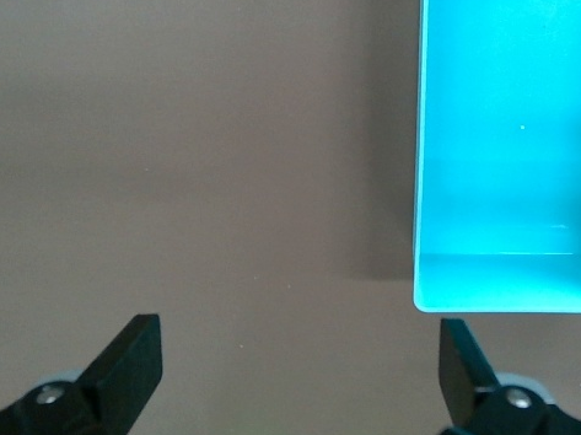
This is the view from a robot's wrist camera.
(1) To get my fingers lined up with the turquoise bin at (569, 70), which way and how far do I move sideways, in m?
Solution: 0.255 to the right
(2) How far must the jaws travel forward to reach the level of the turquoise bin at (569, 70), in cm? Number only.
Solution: 33.6
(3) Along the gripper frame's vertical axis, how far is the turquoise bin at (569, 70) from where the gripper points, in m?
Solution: 0.109 up
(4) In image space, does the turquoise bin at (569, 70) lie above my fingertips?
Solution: yes
